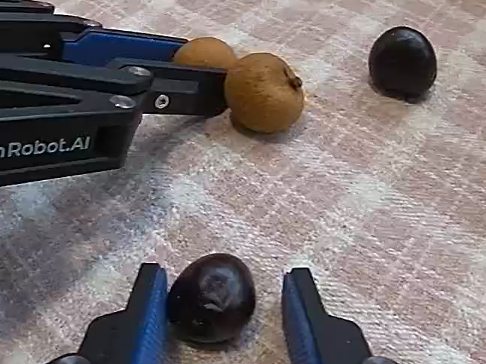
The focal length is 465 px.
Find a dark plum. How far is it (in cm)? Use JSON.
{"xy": [212, 299], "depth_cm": 11.0}
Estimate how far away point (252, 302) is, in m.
0.12
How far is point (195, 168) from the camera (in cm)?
16.2
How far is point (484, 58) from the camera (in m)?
0.17
